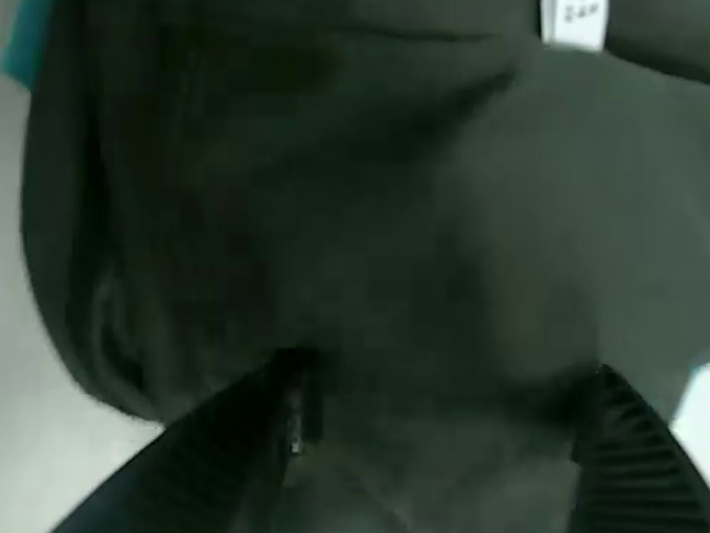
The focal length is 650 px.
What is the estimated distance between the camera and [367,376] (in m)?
0.13

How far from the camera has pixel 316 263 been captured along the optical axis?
0.431ft

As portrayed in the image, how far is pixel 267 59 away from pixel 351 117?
2.1 centimetres

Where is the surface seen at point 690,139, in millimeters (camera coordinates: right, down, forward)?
(80, -30, 156)

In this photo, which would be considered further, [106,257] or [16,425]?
[16,425]

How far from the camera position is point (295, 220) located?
0.13 m

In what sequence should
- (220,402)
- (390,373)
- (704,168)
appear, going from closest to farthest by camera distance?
(220,402), (390,373), (704,168)

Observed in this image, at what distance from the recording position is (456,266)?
13.1cm

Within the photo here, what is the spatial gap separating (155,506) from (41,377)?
0.314 ft

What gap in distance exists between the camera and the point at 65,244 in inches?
5.37

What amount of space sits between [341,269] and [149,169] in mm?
45

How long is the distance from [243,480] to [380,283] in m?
0.05

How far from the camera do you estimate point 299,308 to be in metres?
0.13

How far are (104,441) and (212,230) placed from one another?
0.247 feet

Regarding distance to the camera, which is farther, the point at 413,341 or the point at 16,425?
the point at 16,425

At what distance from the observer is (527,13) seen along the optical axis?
0.14 m

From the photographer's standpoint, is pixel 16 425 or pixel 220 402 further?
pixel 16 425

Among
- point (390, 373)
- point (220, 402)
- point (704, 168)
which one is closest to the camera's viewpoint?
point (220, 402)

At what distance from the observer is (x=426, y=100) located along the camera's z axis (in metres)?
0.14

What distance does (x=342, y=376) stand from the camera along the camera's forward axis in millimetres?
133

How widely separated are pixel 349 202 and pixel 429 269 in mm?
21

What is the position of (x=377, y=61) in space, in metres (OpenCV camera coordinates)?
(0.005, -0.042, 0.136)

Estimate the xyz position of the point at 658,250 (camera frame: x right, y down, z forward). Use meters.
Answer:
(0.068, -0.004, 0.147)
